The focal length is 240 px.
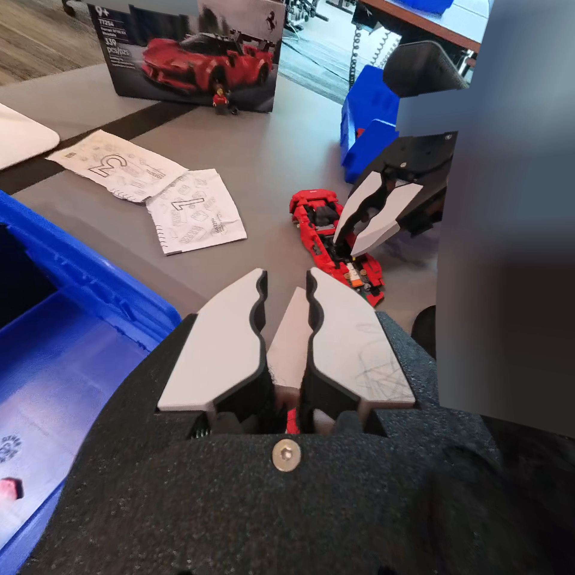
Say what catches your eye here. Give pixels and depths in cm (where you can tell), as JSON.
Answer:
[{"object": "blue bin", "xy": [77, 295]}, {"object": "minifigure", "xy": [220, 102], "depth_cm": 41.5}, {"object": "partly built red Lego car", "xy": [314, 224], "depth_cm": 30.6}]

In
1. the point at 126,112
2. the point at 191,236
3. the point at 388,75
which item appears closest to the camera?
the point at 388,75

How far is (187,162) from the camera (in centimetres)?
34.6

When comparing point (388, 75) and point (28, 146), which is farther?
point (28, 146)

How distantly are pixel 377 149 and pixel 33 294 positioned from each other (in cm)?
42.3

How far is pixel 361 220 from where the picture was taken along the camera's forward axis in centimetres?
30.3

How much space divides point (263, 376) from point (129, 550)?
1.65 inches

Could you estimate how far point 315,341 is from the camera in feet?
0.267

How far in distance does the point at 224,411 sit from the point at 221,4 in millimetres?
518

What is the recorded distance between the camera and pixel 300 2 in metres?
3.304

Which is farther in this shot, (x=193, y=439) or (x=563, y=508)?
(x=563, y=508)

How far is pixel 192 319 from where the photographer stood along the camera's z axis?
93 mm

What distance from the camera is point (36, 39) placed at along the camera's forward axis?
5.546 ft

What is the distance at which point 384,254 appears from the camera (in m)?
0.335

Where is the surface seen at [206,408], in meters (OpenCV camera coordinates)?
(-0.021, 0.032, 0.063)

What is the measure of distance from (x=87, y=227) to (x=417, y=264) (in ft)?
1.327

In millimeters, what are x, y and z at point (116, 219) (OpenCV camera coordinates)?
(-191, -76, 269)

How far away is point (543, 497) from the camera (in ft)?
0.608
